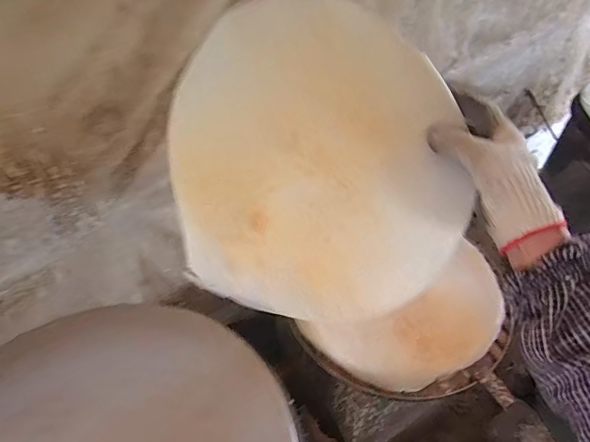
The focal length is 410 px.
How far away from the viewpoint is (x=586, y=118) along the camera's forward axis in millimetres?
803

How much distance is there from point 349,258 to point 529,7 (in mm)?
799

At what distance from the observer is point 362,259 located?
18.52 inches

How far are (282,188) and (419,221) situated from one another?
15.6 cm

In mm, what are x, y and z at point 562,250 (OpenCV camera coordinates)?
(215, 24, 317)

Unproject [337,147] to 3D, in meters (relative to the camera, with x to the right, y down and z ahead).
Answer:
(0.045, -0.078, 0.430)

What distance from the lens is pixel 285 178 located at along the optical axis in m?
0.460

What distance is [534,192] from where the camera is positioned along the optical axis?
34.1 cm

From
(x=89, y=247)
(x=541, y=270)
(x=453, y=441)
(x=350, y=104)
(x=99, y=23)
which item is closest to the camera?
(x=541, y=270)

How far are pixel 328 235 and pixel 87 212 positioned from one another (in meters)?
0.349

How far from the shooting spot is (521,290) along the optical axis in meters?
0.340

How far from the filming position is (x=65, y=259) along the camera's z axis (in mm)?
607

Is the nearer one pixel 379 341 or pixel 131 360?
pixel 131 360

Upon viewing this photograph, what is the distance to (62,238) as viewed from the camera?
0.586 meters

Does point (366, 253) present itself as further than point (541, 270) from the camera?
Yes

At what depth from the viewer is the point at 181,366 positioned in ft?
1.509

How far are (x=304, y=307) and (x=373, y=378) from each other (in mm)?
189

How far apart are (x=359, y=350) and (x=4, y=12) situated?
60.4 centimetres

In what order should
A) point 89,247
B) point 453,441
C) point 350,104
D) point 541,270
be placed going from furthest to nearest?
point 453,441 → point 89,247 → point 350,104 → point 541,270

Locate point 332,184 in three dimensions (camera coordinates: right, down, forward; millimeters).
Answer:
(41, -40, 445)

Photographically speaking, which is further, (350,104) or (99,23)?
(99,23)

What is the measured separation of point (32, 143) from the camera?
487 millimetres

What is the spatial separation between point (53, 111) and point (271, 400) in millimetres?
409
